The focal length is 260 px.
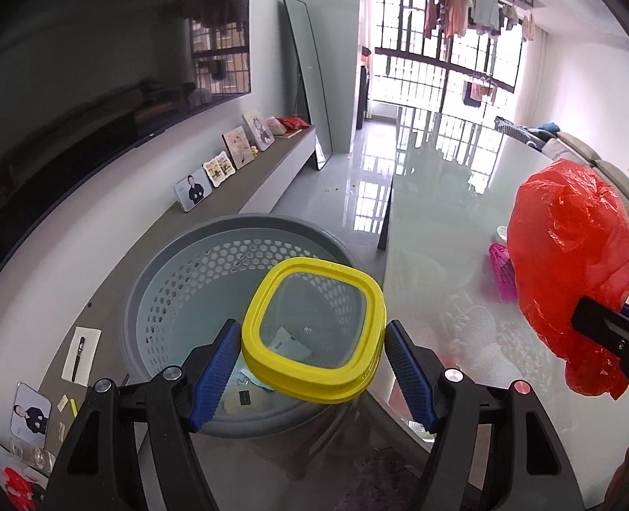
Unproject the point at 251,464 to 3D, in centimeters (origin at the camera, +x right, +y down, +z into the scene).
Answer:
(-12.6, 42.0, 37.6)

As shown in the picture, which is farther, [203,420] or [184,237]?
[184,237]

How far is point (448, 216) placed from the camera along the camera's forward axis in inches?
11.98

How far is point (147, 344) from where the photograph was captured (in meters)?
0.221

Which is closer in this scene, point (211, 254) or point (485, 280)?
point (485, 280)

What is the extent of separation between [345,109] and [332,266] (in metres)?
2.337

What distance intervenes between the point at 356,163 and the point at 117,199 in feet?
6.398

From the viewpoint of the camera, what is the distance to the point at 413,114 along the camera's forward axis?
78.5cm

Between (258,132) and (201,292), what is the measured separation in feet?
3.992

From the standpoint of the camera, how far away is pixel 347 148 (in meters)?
2.310

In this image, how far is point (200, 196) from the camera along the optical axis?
0.952 metres

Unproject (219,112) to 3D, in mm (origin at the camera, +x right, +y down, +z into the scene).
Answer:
(-466, -709, 1061)

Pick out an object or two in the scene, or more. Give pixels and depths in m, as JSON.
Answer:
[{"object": "yellow-rimmed lid", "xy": [314, 328], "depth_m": 0.128}]

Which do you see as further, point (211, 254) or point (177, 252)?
point (211, 254)

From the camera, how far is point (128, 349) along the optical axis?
17.9cm

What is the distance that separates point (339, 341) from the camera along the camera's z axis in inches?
4.71

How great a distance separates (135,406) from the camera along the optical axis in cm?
5.6

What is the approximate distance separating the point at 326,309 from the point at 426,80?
4.168 meters
